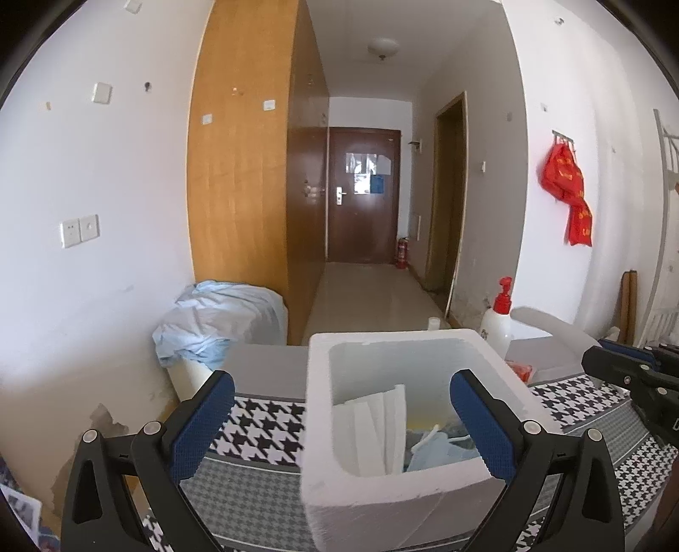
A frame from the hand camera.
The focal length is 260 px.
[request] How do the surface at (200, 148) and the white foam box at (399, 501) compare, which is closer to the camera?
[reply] The white foam box at (399, 501), it seems.
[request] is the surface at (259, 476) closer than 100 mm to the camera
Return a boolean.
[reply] False
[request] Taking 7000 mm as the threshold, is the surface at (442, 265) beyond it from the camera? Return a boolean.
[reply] False
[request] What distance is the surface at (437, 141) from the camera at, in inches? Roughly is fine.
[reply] 88 in.
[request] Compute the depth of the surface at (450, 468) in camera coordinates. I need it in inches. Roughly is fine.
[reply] Maybe 4 in.
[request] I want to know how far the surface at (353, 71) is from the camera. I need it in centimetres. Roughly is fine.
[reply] Roughly 216 cm from the viewpoint.
